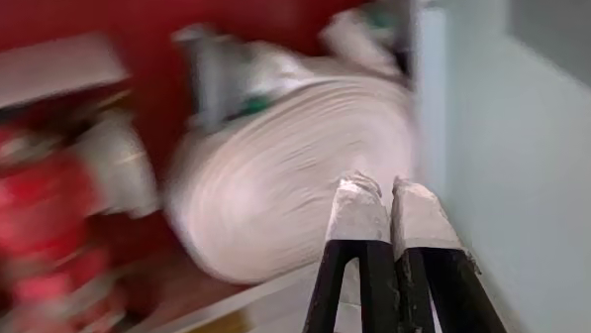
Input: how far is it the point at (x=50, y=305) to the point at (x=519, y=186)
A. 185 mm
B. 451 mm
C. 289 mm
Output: B
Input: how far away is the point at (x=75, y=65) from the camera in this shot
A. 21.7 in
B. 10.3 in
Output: A
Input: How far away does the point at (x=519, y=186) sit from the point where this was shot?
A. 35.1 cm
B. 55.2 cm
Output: B
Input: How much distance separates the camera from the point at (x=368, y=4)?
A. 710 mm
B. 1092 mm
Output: A
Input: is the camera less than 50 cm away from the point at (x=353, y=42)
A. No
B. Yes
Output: A
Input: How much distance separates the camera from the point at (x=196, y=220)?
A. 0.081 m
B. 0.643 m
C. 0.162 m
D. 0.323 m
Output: B
